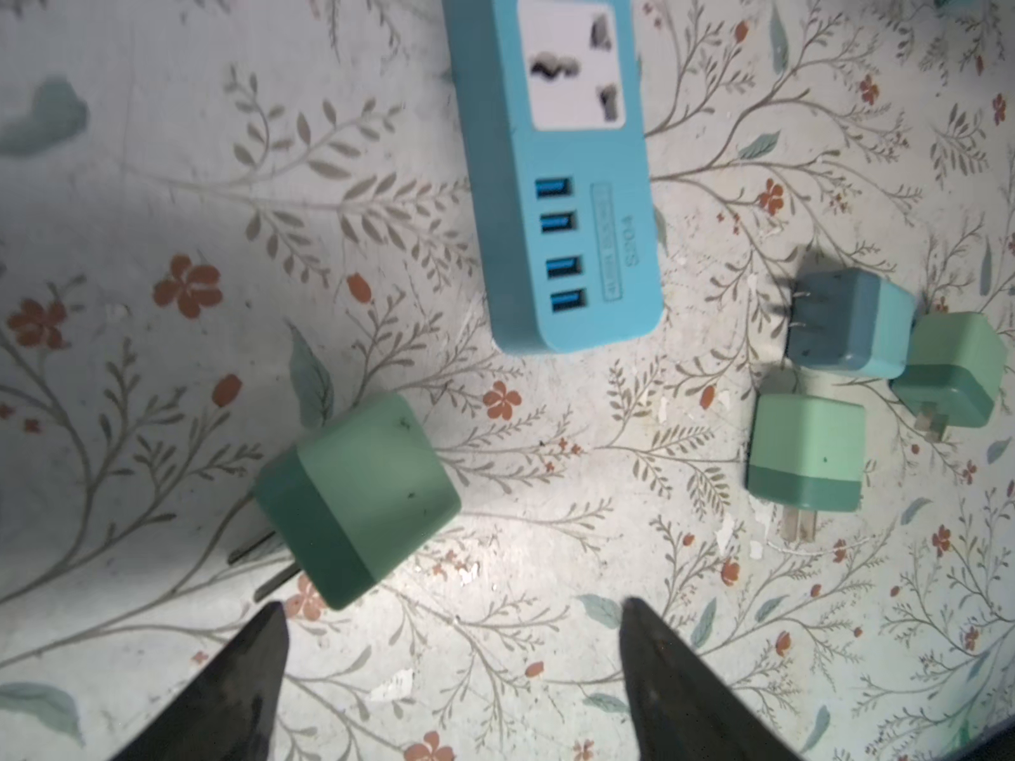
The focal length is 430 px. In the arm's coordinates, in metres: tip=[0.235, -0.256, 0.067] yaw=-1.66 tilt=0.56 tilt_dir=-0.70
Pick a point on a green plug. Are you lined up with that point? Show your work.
Green plug: pixel (356, 498)
Going straight down, the gripper lands at: (413, 568)
Gap right in the image: about -0.016 m
Gap up in the image: about 0.021 m
Image right, in the arm's axes = (cos(yaw), sin(yaw)) = (cos(-1.66), sin(-1.66)) = (-0.089, -0.996)
Image up, in the arm's axes = (-sin(yaw), cos(yaw)) = (0.996, -0.089)
Move = gap right * image right + gap up * image up = -0.016 * (-0.089, -0.996) + 0.021 * (0.996, -0.089) = (0.022, 0.014) m
Goal = tip + move = (0.235, -0.256) + (0.022, 0.014) = (0.257, -0.242) m
Length of the move = sqrt(0.022^2 + 0.014^2) = 0.026 m
Lined up (within 0.02 m)? 0.026 >= 0.02, so no
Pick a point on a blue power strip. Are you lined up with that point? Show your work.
Blue power strip: pixel (562, 178)
Going straight down, the gripper lands at: (413, 568)
Gap right in the image: about 0.045 m
Gap up in the image: about 0.106 m
Image right, in the arm's axes = (cos(yaw), sin(yaw)) = (cos(-1.66), sin(-1.66)) = (-0.089, -0.996)
Image up, in the arm's axes = (-sin(yaw), cos(yaw)) = (0.996, -0.089)
Move = gap right * image right + gap up * image up = 0.045 * (-0.089, -0.996) + 0.106 * (0.996, -0.089) = (0.102, -0.054) m
Goal = tip + move = (0.235, -0.256) + (0.102, -0.054) = (0.337, -0.310) m
Length of the move = sqrt(0.102^2 + (-0.054)^2) = 0.115 m
Lined up (within 0.02 m)? 0.115 >= 0.02, so no
